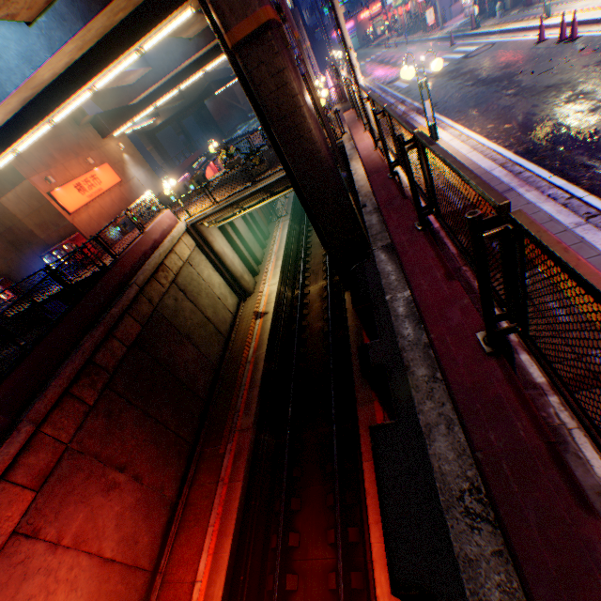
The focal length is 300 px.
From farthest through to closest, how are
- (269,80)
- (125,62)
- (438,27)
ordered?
(438,27) > (125,62) > (269,80)

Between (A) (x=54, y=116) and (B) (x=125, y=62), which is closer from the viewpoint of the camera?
(B) (x=125, y=62)

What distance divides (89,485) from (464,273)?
36.9ft

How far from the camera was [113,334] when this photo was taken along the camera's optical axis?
11.0 m

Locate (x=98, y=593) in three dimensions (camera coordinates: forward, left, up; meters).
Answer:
(8.14, 5.48, -7.92)

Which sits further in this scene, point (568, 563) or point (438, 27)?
point (438, 27)

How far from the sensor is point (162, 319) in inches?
527

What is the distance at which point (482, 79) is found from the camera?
39.5 feet

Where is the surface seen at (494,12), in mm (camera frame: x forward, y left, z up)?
(19188, -12382, 18378)

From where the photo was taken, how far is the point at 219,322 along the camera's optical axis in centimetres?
1716

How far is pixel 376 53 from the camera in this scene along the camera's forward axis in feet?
140

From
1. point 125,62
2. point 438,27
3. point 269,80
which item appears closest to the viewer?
point 269,80

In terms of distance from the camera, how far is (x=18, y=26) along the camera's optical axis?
8.70 meters

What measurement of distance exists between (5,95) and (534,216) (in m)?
15.3

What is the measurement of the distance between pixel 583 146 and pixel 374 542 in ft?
33.4

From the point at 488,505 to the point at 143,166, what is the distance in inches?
1326

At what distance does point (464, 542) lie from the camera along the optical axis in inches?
93.4

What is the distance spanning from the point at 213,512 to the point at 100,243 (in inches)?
436

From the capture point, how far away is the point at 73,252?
1160 centimetres

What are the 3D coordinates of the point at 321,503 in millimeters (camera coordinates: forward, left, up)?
(10172, -715, -6882)

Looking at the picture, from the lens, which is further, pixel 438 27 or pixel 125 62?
pixel 438 27

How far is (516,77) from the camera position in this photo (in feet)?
34.3

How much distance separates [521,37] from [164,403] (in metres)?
22.6
